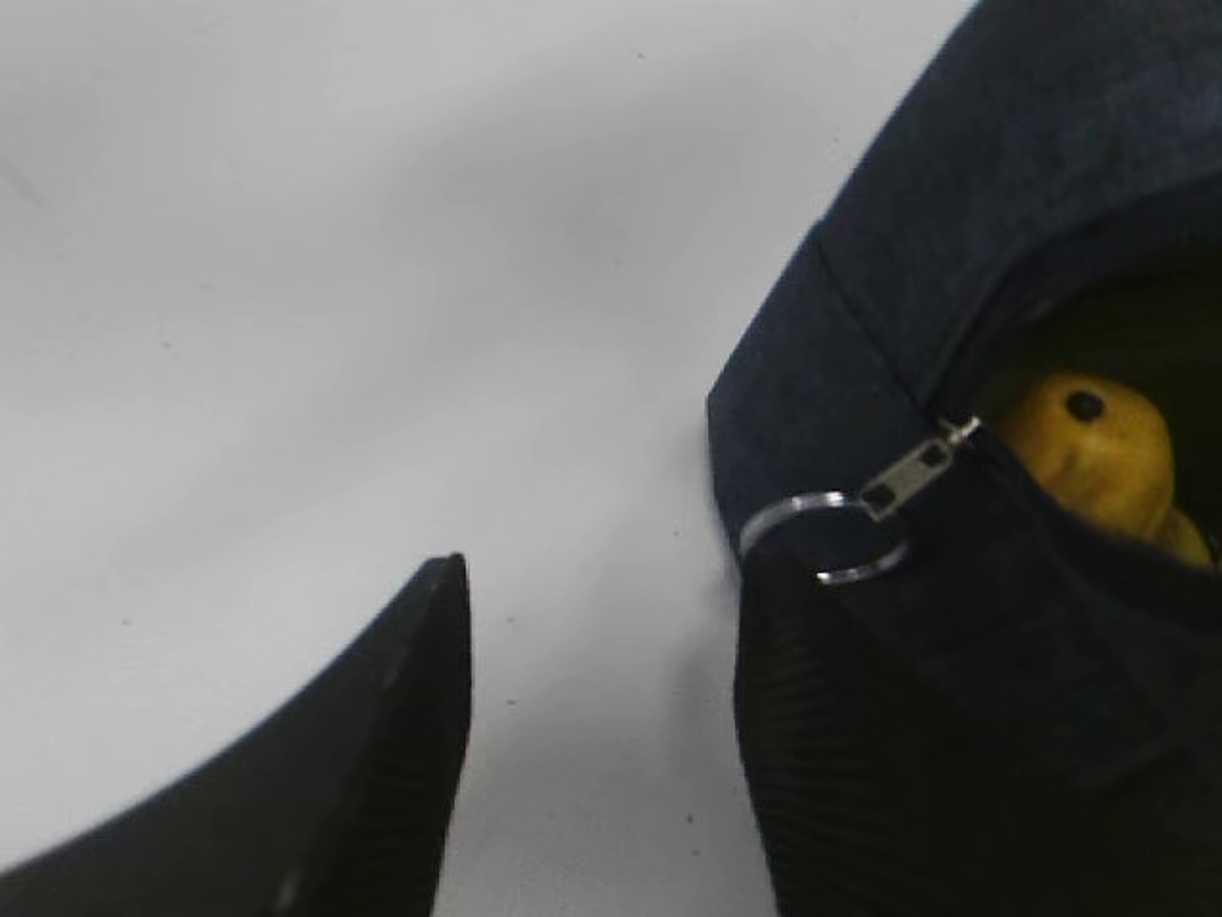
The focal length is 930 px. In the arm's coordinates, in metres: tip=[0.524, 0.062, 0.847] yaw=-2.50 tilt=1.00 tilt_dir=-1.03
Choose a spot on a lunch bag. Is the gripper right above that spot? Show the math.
Lunch bag: pixel (1070, 633)
Going straight down, the gripper lands at: (531, 778)
Error right in the image ≈ 0.068 m
Error up in the image ≈ 0.002 m
Image right, in the arm's axes = (cos(yaw), sin(yaw)) = (cos(-2.50), sin(-2.50)) = (-0.801, -0.598)
Image up, in the arm's axes = (-sin(yaw), cos(yaw)) = (0.598, -0.801)
Move = error right · image right + error up · image up = 0.068 · (-0.801, -0.598) + 0.002 · (0.598, -0.801) = (-0.053, -0.042) m
New position = tip + move = (0.524, 0.062) + (-0.053, -0.042) = (0.471, 0.020) m
Length of the move = √((-0.053)² + (-0.042)²) = 0.068 m
Lined up (within 0.02 m)? 0.068 ≥ 0.02, so no
